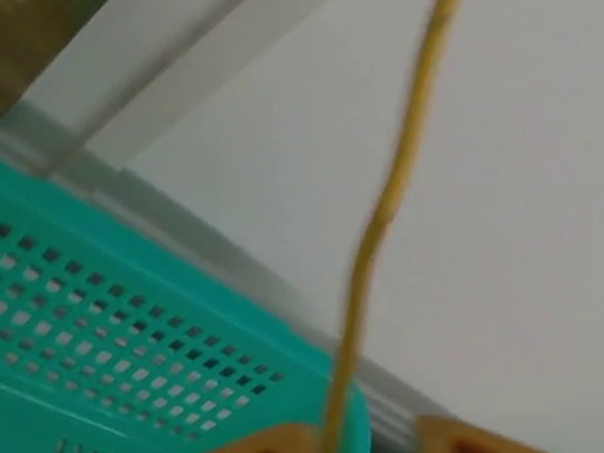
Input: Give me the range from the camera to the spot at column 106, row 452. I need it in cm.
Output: 35.0
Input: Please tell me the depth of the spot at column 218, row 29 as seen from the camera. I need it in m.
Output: 0.310
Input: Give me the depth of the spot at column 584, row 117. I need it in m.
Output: 0.303
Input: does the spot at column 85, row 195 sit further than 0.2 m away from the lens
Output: yes
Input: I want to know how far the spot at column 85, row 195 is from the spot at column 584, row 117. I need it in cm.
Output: 28.0
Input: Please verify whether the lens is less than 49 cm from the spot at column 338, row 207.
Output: yes
